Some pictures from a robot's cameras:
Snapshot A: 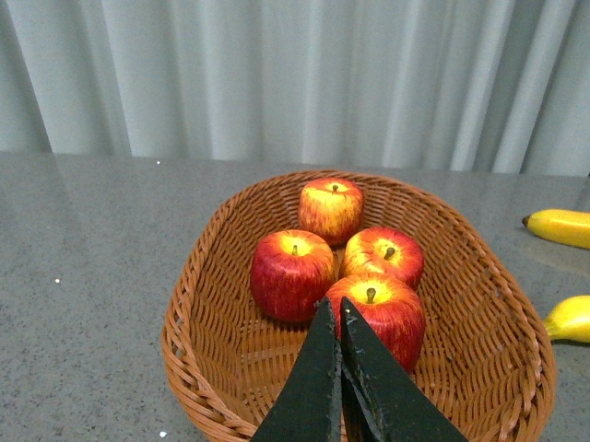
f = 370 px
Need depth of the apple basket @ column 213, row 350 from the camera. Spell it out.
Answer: Two hundred forty-one millimetres
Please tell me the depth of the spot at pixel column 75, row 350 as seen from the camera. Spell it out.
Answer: Two hundred eighty-five millimetres
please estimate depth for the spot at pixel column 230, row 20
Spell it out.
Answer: Five hundred fifty-five millimetres
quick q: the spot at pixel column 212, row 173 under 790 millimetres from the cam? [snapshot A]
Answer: Yep
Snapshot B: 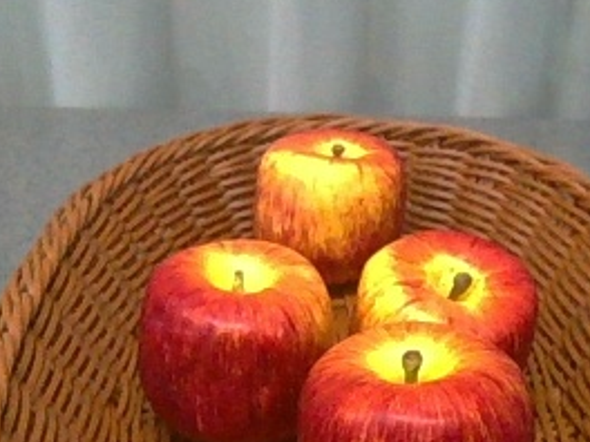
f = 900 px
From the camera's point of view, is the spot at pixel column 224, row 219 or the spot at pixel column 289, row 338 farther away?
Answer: The spot at pixel column 224, row 219
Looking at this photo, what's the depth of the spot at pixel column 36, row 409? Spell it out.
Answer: Two hundred seventy millimetres
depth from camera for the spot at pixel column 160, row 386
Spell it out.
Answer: Two hundred ninety-three millimetres
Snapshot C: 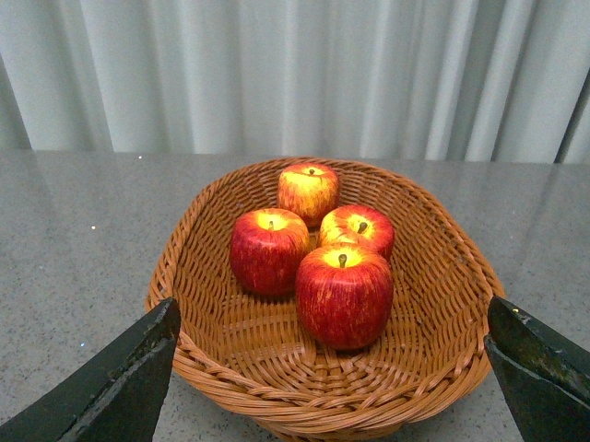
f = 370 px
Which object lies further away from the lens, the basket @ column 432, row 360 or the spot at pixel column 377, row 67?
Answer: The spot at pixel column 377, row 67
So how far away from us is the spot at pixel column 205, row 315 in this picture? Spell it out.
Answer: Two hundred seventy-one millimetres
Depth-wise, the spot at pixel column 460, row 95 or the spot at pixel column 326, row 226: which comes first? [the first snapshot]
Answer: The spot at pixel column 326, row 226
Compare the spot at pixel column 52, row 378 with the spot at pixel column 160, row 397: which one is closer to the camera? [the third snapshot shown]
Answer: The spot at pixel column 160, row 397
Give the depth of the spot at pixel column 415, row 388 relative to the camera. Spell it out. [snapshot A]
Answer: Sixty-seven millimetres
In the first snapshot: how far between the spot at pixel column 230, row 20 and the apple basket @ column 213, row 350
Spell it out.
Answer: Five hundred six millimetres
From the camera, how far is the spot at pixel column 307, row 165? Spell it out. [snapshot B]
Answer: Three hundred eighty millimetres
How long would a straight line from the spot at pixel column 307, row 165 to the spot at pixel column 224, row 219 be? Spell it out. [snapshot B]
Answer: Seventy-three millimetres
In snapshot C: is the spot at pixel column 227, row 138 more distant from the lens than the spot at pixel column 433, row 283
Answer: Yep
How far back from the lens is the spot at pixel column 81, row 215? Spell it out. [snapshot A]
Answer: Four hundred seventy-six millimetres
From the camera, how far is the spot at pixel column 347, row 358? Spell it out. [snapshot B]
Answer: Two hundred fifty-two millimetres
